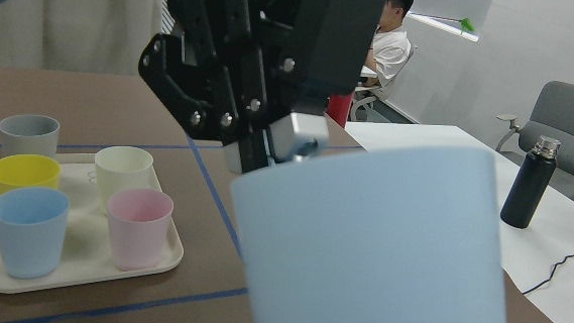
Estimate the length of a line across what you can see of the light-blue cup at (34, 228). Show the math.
True size ≈ 10.2 cm
Edge pixels: (34, 187), (34, 277)
Apparent size = 277 − 187 = 90 px
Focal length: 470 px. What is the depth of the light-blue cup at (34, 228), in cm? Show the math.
Distance from the camera = focal length × true size ÷ apparent size = 470 × 10.2 ÷ 90 = 53.3 cm
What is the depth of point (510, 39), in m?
2.883
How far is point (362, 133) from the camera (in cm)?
146.7
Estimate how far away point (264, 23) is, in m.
0.172
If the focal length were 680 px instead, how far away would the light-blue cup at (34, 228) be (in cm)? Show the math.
Distance from the camera = focal length × true size ÷ apparent size = 680 × 10.2 ÷ 90 = 77.1 cm
